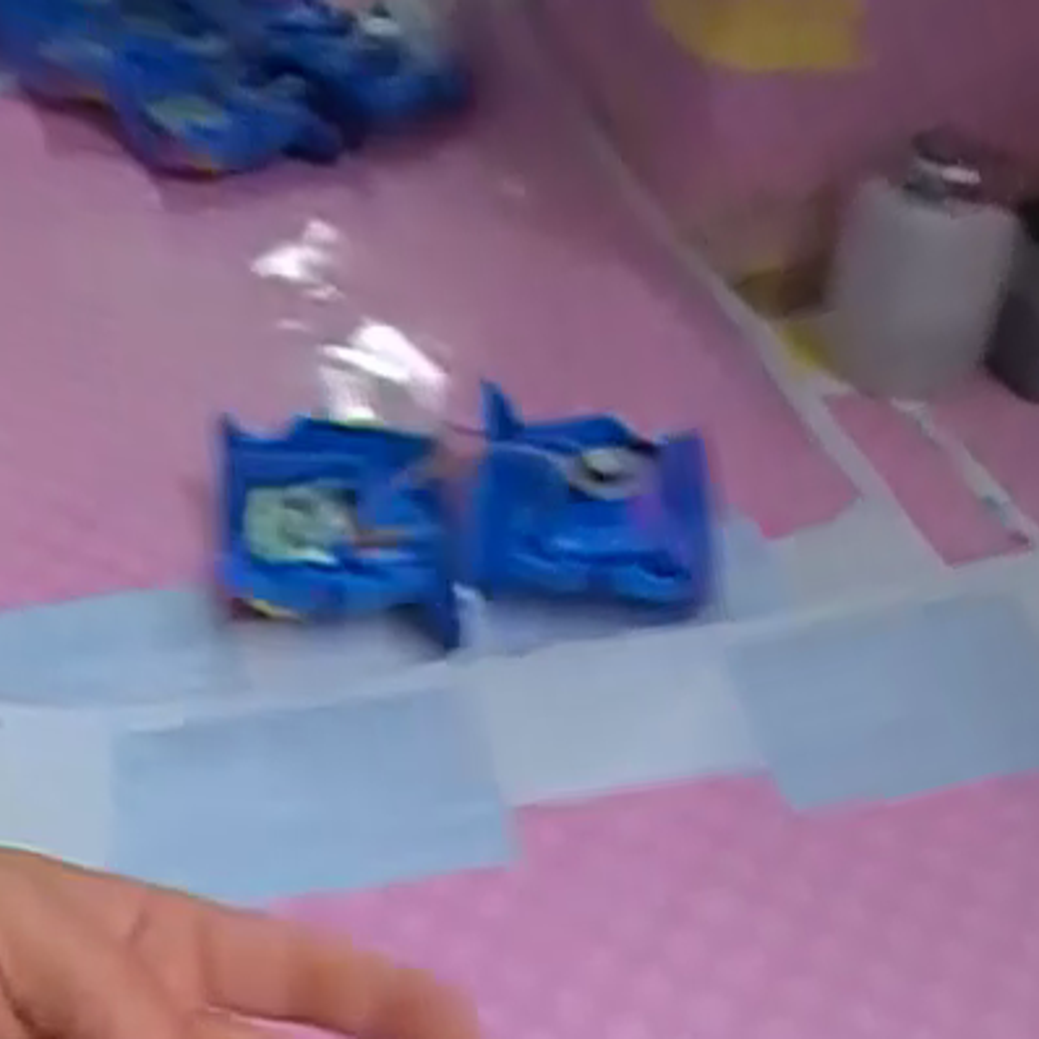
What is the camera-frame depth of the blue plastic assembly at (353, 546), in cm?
53.7
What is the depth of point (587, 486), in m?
0.53
